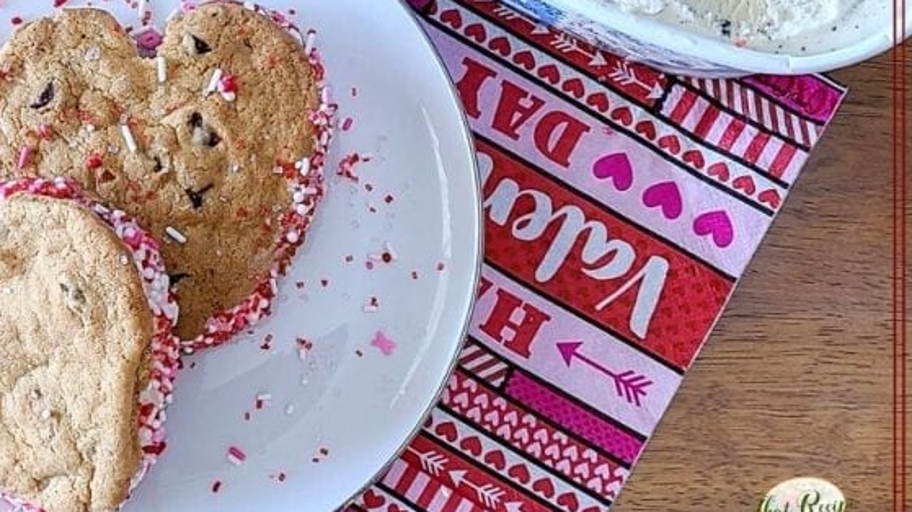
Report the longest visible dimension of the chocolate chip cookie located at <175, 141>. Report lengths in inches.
Roughly 4 in.

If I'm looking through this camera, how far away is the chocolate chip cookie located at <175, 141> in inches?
It's about 20 in away.

